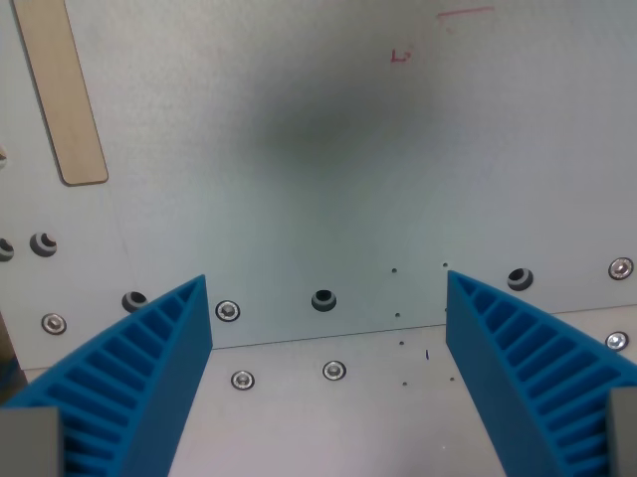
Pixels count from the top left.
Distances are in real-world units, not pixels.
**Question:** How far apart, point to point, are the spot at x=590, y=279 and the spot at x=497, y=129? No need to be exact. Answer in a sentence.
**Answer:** It's about 133mm.

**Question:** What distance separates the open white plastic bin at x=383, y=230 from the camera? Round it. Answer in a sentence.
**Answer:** I'd need a view that shows the open white plastic bin, and this one doesn't.

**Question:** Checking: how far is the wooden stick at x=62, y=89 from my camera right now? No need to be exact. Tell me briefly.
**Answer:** About 373mm from the camera.

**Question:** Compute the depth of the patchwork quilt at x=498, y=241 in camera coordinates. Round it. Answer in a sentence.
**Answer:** I can't spot any patchwork quilt.

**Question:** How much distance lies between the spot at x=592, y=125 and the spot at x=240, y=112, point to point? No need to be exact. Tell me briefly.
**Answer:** Just about 224mm.

